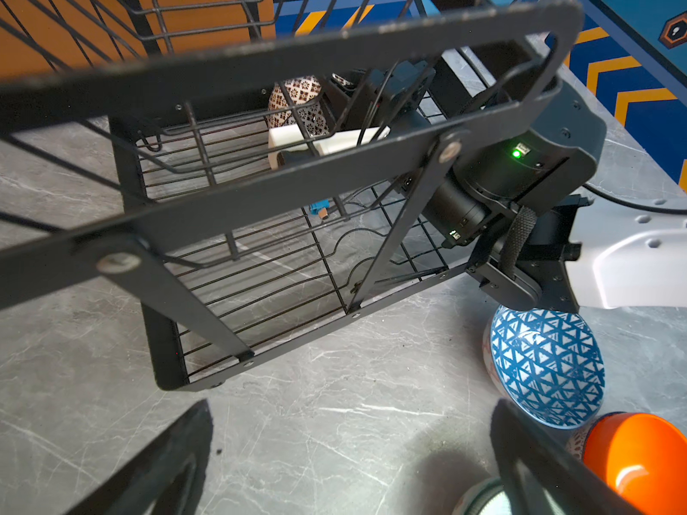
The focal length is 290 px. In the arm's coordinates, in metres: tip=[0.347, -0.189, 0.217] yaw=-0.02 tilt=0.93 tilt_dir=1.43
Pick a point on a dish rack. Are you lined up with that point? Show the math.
Dish rack: at (248, 276)
Spot straight below the gripper: (318, 409)
Gap right in the picture: about -0.080 m
Gap up in the picture: about 0.121 m
Picture right, in the arm's axes = (cos(yaw), sin(yaw)) = (cos(-0.02), sin(-0.02)) = (1.000, -0.020)
Picture up, in the arm's axes = (-sin(yaw), cos(yaw)) = (0.020, 1.000)
Move = gap right * picture right + gap up * picture up = -0.080 * (1.000, -0.020) + 0.121 * (0.020, 1.000) = (-0.078, 0.123) m
Target = tip + move = (0.347, -0.189) + (-0.078, 0.123) = (0.269, -0.066) m
Length of the move = sqrt((-0.078)^2 + 0.123^2) = 0.146 m
Lined up (within 0.02 m)? 0.146 >= 0.02, so no
